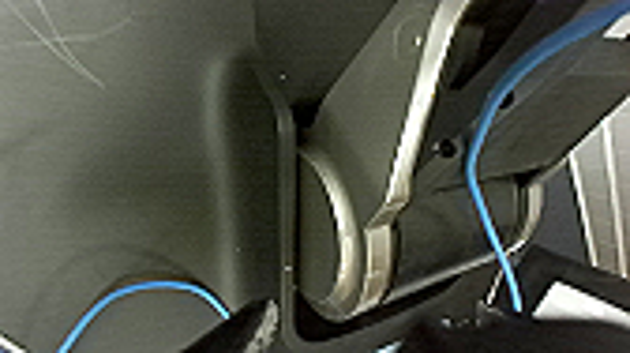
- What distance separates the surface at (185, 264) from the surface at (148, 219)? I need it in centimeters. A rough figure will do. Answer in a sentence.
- The actual distance between the surface at (185, 264) and the surface at (148, 219) is close to 4 centimeters.
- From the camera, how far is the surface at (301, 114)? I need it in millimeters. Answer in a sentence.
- The surface at (301, 114) is at a depth of 281 millimeters.
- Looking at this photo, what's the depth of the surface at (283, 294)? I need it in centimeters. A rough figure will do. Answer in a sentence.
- From the viewpoint of this photo, the surface at (283, 294) is 23 centimeters away.
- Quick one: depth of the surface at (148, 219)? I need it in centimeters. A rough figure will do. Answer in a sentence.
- From where the picture was taken, the surface at (148, 219) is about 21 centimeters away.
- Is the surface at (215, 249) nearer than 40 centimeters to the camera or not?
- Yes
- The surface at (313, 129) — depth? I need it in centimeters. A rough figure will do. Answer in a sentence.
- The surface at (313, 129) sits 21 centimeters from the camera.
